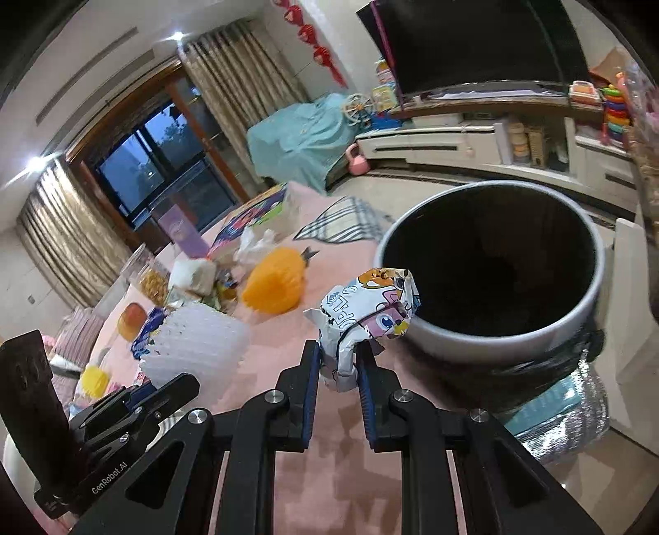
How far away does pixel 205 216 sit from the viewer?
11.711 feet

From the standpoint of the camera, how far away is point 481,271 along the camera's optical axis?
0.930 ft

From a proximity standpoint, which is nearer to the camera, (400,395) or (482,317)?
(400,395)

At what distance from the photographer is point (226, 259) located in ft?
1.462

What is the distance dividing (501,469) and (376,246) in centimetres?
26.1

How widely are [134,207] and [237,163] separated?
2111 mm

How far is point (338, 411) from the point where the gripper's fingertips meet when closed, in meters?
0.066

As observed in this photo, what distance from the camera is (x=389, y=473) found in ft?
0.383

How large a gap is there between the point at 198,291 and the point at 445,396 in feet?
1.040

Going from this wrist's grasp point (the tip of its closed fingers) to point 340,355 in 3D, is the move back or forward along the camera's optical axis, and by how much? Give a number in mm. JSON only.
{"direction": "back", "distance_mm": 25}

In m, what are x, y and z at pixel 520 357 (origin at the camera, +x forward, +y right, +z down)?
(0.112, 0.106, 0.042)

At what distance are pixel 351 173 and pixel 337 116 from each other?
501mm

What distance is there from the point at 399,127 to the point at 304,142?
0.747 m

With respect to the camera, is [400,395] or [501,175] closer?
[400,395]

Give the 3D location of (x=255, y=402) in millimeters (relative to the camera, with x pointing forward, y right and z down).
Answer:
(73, -26, 39)

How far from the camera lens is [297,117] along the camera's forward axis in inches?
73.61

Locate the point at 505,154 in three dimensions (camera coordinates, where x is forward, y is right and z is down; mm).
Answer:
(879, 801, -605)

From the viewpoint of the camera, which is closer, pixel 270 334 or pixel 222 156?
pixel 270 334

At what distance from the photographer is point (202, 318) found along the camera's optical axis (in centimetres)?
15.6

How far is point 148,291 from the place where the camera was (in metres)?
0.508

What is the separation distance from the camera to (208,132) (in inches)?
85.53

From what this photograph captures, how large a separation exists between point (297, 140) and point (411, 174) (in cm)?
94.4

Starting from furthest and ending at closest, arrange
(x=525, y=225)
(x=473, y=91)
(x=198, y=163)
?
(x=198, y=163) → (x=473, y=91) → (x=525, y=225)

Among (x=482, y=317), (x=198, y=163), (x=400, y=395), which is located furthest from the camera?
(x=198, y=163)

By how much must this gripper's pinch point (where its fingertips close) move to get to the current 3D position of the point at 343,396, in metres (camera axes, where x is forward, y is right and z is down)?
(0.043, 0.005, 0.047)

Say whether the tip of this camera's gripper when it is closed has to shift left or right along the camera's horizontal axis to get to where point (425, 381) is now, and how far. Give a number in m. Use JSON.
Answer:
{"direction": "right", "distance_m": 0.060}

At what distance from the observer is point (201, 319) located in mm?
155
